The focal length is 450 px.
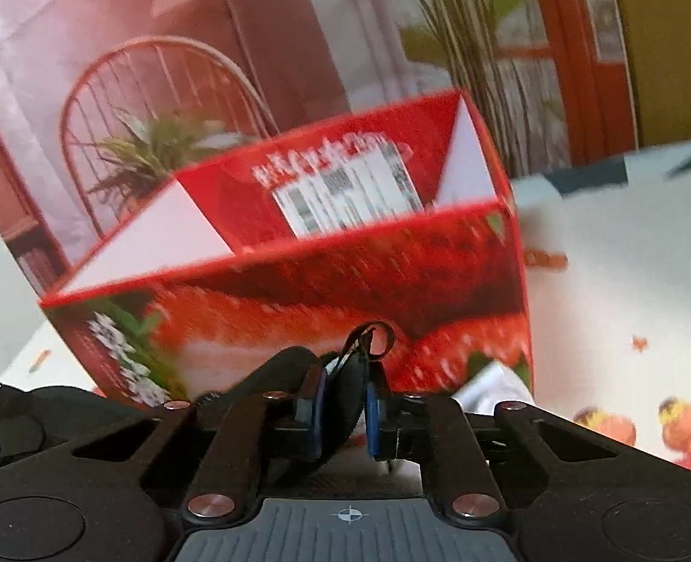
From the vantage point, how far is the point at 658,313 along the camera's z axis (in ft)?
0.822

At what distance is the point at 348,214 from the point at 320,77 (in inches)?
9.85

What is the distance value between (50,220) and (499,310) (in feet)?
2.981

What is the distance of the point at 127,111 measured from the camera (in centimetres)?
63.2

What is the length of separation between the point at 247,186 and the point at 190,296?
23.9 cm

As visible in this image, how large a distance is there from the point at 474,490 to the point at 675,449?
197 millimetres

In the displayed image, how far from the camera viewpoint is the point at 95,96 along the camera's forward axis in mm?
619

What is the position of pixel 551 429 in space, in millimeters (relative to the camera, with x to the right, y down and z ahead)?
(40, 29, 79)

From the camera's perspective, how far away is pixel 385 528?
0.178 ft

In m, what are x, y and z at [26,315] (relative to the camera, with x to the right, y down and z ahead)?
(-0.864, 0.100, 0.997)

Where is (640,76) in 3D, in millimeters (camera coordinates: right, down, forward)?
(403, -276, 473)

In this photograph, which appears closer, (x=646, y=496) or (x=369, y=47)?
(x=646, y=496)

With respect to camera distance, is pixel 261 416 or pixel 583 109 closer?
pixel 261 416

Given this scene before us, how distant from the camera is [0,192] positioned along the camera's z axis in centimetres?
76.0

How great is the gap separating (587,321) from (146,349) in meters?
0.290

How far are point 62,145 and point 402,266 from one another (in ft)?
2.509

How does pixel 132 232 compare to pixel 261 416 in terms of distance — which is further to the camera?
pixel 132 232

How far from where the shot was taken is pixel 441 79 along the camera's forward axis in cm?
54.5

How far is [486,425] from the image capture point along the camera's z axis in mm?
86

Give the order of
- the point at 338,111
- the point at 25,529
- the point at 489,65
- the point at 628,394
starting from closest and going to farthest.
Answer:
the point at 25,529
the point at 628,394
the point at 489,65
the point at 338,111

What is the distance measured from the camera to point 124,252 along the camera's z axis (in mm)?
361

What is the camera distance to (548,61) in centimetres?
49.8

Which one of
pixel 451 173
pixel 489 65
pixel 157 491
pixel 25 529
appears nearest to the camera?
pixel 25 529
